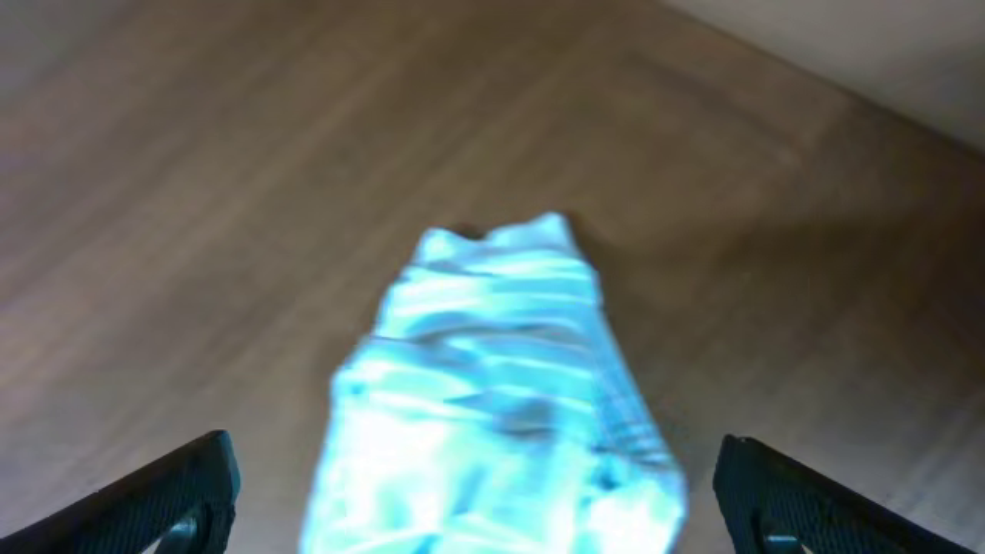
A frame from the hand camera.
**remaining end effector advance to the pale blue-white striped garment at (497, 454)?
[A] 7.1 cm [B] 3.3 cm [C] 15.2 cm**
[B]

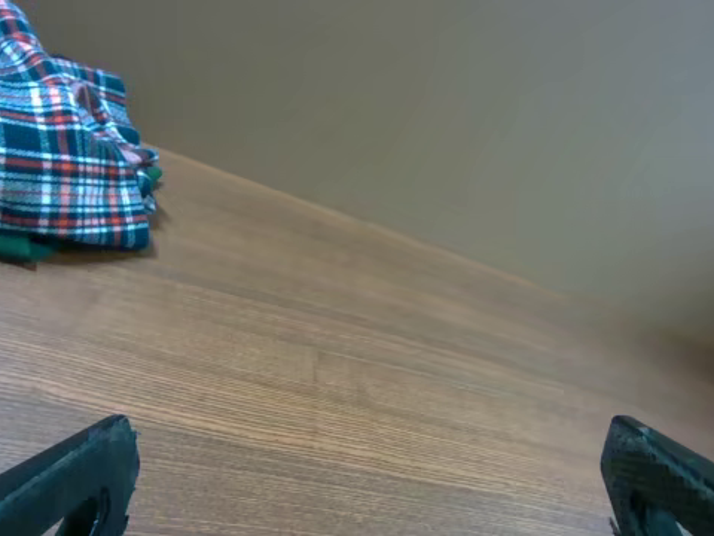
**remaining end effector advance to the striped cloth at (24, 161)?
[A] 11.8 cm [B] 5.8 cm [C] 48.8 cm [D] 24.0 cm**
[D]

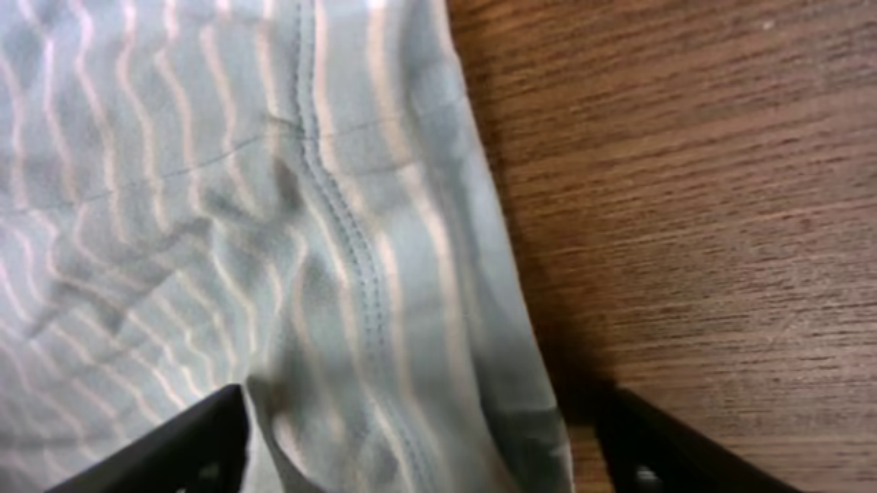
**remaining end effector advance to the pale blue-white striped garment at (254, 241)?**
1.1 cm

